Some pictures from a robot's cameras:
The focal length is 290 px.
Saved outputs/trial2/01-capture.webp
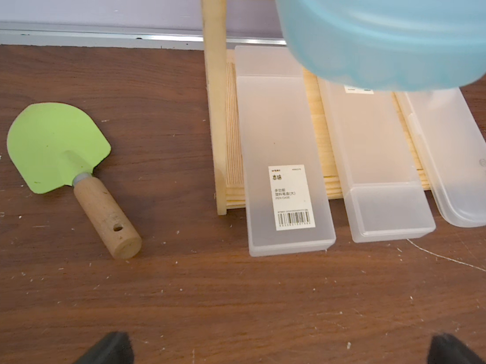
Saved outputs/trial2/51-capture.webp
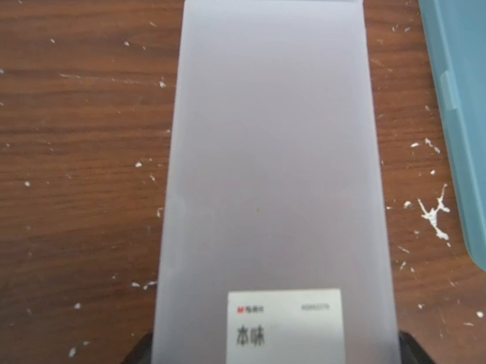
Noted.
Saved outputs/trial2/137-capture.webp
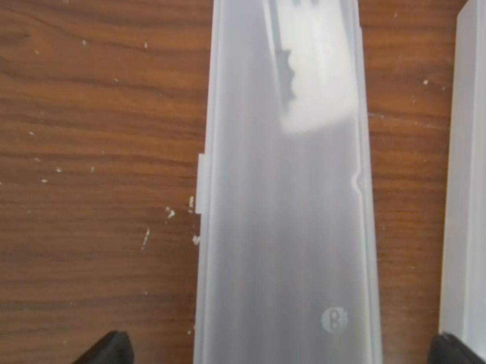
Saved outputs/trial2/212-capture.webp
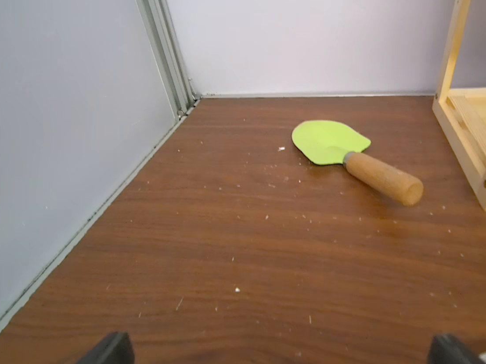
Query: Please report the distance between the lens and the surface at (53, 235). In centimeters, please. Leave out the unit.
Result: 33.1
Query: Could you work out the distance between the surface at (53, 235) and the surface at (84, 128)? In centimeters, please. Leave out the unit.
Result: 11.1
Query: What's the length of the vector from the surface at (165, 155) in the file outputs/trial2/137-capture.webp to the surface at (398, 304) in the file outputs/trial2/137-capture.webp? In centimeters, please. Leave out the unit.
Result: 12.9
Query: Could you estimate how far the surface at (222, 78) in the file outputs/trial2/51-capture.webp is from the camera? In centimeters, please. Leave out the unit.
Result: 10.5
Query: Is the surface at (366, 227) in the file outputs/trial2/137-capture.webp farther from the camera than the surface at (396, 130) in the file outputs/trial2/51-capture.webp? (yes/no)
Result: no
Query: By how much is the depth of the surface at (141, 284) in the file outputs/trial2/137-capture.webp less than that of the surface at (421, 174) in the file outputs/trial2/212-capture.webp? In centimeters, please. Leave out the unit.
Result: 12.8
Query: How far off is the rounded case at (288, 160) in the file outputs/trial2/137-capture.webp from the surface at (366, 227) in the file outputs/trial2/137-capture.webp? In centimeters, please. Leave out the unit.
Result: 4.7
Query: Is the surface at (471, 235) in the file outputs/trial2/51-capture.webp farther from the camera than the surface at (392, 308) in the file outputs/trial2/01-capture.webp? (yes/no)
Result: no
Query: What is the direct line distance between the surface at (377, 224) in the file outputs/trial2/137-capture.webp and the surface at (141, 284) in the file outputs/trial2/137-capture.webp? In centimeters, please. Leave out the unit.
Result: 11.2
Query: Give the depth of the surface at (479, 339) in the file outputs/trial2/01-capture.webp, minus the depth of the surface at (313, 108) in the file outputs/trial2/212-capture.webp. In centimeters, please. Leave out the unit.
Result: -15.2
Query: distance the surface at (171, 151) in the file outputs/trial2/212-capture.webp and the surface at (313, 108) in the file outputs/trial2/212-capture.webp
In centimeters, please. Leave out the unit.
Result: 19.9
